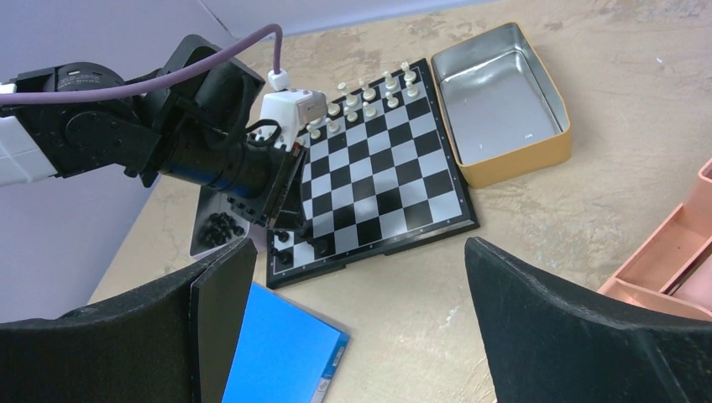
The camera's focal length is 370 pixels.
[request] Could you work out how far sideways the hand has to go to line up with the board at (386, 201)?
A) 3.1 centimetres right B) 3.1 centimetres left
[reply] A
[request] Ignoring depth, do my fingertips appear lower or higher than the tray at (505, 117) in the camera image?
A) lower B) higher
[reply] A
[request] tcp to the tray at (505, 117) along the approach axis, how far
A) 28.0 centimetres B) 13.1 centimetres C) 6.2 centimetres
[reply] A
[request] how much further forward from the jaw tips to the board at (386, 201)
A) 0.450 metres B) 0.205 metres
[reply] B
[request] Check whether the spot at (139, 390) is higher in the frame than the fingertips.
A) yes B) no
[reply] B
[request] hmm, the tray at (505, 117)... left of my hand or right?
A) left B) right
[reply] B
